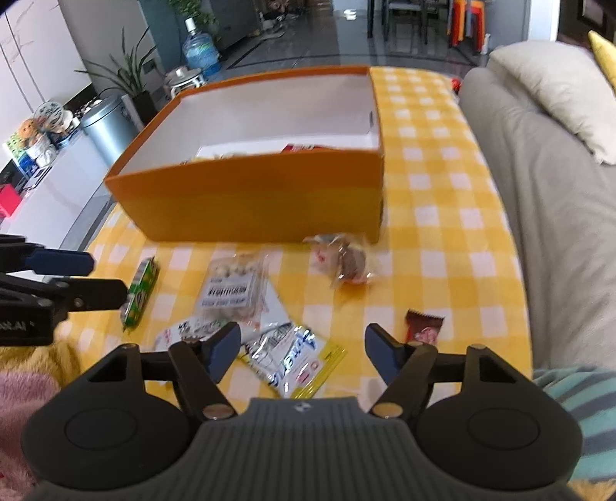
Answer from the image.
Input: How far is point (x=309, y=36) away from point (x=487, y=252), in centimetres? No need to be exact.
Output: Somewhere around 319 cm.
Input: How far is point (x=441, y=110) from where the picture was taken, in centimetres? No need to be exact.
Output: Point (x=441, y=110) sits about 43 cm away.
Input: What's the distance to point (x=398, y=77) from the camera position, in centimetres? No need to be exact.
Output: Point (x=398, y=77) sits about 53 cm away.
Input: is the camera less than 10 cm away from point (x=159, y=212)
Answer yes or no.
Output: No.
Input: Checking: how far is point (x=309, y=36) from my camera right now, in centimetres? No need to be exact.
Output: 239 cm or so.
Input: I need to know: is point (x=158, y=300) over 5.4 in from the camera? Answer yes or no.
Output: Yes.
